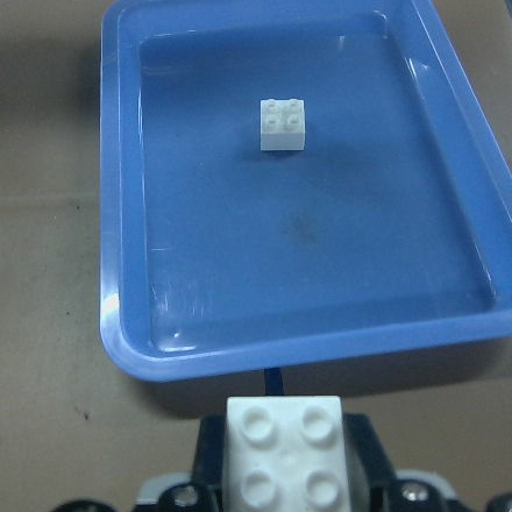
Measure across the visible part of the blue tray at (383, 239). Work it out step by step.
True span ~ 25.8 cm
Edge pixels: (102, 193), (494, 142)
Span in the image = sqrt((494 - 102)**2 + (193 - 142)**2) = 395 px
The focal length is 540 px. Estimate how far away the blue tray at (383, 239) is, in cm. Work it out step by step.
Distance = focal length * true span / span in the image = 540 * 25.8 / 395 = 35.3 cm
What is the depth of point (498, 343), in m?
0.320
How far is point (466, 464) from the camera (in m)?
0.289
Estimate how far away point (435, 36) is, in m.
0.400
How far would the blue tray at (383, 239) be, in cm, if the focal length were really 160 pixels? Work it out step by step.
Distance = focal length * true span / span in the image = 160 * 25.8 / 395 = 10.5 cm
